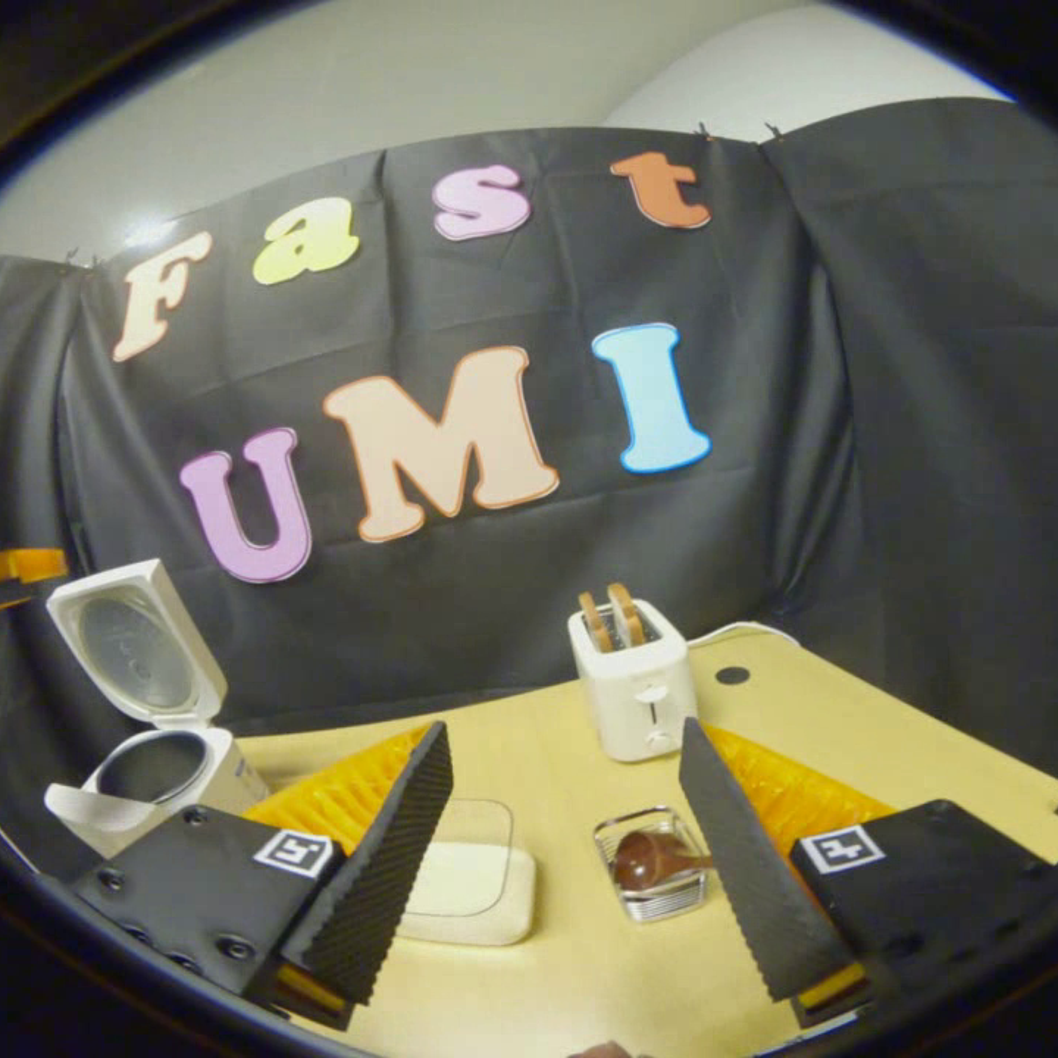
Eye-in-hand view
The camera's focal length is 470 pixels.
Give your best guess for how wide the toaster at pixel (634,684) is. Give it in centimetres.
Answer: 12.4 centimetres.
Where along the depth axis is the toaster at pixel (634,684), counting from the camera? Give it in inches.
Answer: 20.0 inches.
